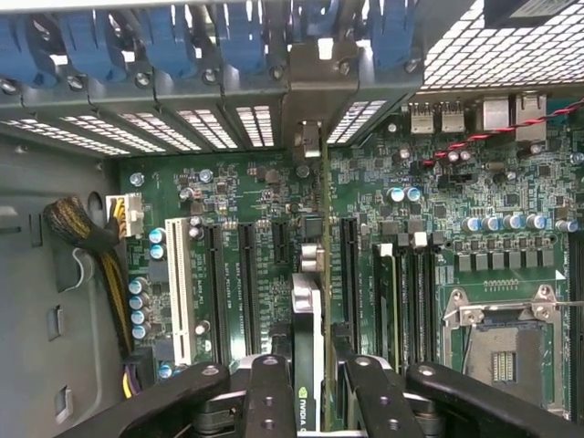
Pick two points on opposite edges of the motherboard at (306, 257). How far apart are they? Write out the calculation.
Actual span: about 27.7 cm
Endpoints: (127, 253), (570, 265)
Apparent span = sqrt((570 - 127)^2 + (265 - 253)^2) = 443 px
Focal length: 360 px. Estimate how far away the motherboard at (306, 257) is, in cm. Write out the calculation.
Distance from the camera = focal length * actual span / apparent span = 360 * 27.7 / 443 = 22.5 cm
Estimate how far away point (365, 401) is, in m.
0.084
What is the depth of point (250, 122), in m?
0.147
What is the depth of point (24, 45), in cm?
9.4
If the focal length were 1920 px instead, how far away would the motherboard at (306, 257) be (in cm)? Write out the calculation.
Distance from the camera = focal length * actual span / apparent span = 1920 * 27.7 / 443 = 120.1 cm
